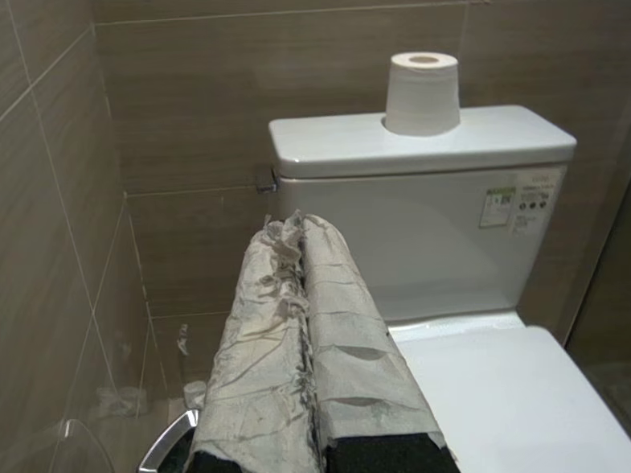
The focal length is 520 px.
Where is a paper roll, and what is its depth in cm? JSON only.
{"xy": [424, 114], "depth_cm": 80.8}
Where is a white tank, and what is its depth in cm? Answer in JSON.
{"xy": [438, 203], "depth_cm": 80.4}
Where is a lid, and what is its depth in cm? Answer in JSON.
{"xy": [334, 146], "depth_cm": 78.9}
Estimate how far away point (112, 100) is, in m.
1.020
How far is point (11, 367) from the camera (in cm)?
49.3
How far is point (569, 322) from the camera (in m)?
1.291
